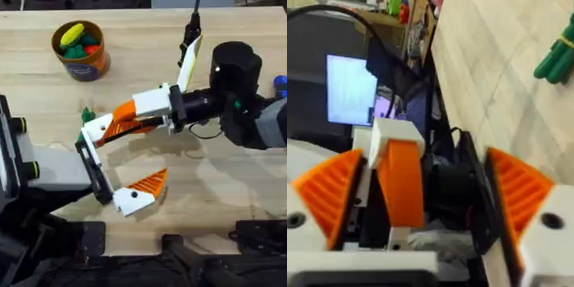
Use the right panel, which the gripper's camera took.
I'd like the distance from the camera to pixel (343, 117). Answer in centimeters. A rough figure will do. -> 193 centimeters.
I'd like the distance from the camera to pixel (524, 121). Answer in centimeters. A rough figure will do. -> 35 centimeters.
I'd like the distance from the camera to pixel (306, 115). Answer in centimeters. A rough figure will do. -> 247 centimeters.
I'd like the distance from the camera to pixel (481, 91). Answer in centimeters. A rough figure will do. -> 47 centimeters.
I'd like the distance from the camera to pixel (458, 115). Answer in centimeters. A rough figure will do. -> 57 centimeters.
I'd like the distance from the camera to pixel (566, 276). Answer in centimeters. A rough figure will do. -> 10 centimeters.
